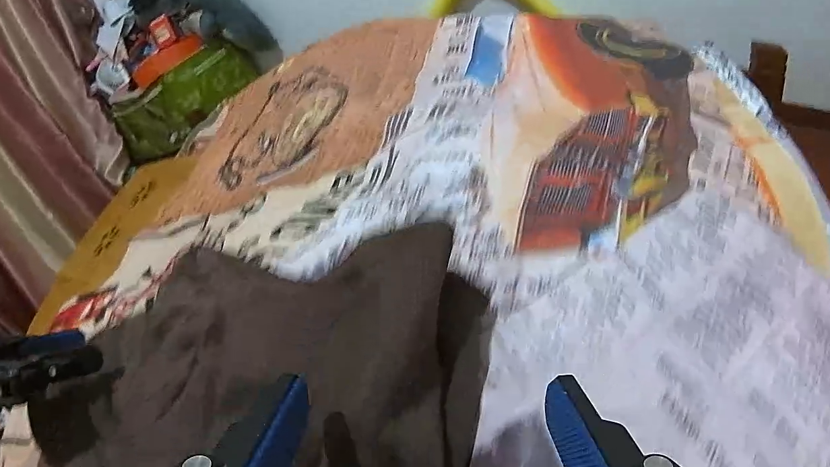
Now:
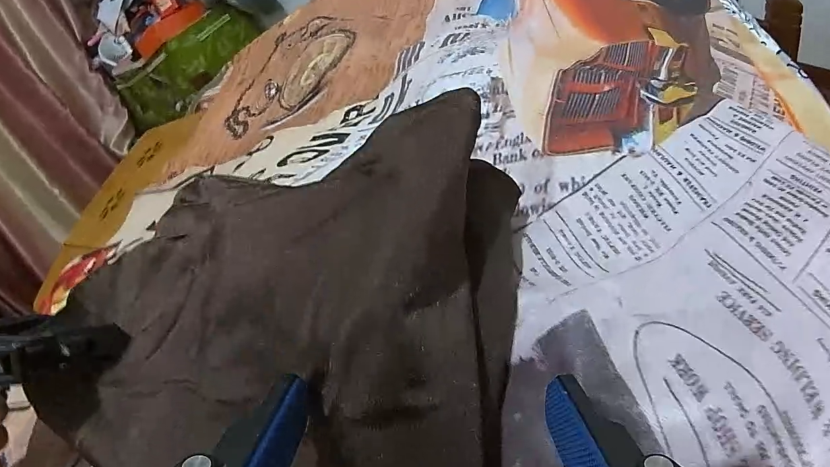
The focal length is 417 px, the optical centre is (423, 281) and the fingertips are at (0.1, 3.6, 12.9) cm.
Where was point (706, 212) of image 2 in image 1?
[659, 316]
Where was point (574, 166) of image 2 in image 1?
[542, 266]
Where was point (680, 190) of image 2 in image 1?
[637, 293]
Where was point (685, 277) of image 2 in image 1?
[632, 380]
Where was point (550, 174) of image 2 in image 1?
[520, 273]
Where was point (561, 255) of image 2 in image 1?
[522, 357]
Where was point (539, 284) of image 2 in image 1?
[501, 386]
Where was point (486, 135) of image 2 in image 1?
[464, 229]
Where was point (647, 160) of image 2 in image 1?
[610, 262]
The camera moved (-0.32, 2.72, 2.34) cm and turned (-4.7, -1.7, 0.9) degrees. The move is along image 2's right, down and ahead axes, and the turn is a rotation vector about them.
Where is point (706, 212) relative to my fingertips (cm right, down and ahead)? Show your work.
Match in image 1: (659, 316)
Lens distortion: too large to triangulate
Estimated depth: about 13.3 cm
Right of the camera: about 11.0 cm
Down from the camera: about -2.7 cm
From the fingertips = (right, down, depth) - fingertips = (11.0, -2.7, 13.3) - (0.1, 3.6, 12.9) = (10.9, -6.3, 0.4) cm
Between the fingers? no
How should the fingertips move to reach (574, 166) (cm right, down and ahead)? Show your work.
Match in image 1: (542, 266)
Lens distortion: too large to triangulate
Estimated depth: about 17.2 cm
Right of the camera: about 6.7 cm
Down from the camera: about -5.1 cm
From the fingertips = (right, down, depth) - fingertips = (6.7, -5.1, 17.2) - (0.1, 3.6, 12.9) = (6.6, -8.7, 4.3) cm
Between the fingers? no
